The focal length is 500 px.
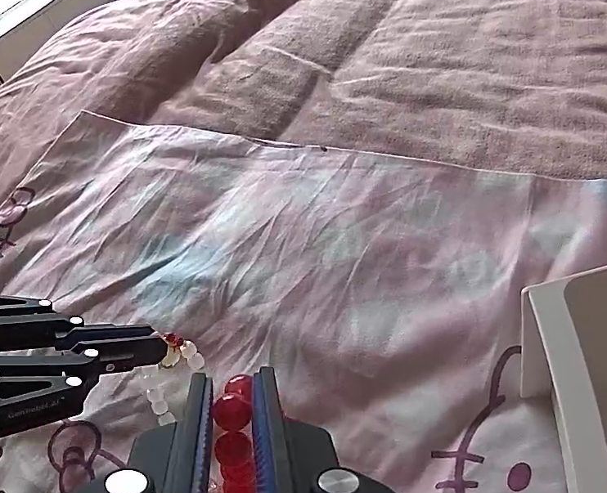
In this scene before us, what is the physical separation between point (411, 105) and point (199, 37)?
363 millimetres

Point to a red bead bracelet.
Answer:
(236, 450)

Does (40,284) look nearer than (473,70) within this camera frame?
Yes

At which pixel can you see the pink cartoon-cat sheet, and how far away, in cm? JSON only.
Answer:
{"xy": [358, 237], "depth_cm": 36.2}

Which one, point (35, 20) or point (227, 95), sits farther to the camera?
point (35, 20)

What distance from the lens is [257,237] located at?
0.389 metres

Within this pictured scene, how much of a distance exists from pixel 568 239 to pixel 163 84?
0.514m

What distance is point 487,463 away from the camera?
0.790ft

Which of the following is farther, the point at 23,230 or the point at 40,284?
the point at 23,230

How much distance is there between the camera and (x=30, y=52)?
1.570 meters

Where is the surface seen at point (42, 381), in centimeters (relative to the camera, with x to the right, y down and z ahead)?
(-12.2, 6.5, 20.9)

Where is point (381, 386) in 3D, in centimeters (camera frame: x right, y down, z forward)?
(4.8, 8.3, 29.0)

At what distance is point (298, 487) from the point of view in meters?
0.077

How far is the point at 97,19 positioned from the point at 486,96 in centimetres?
104.2

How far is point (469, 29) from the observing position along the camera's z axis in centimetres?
54.5

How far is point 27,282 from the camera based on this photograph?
421 millimetres

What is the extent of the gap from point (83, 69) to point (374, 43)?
60.9cm

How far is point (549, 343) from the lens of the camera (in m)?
0.176

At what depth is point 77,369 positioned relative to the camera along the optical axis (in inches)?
9.02
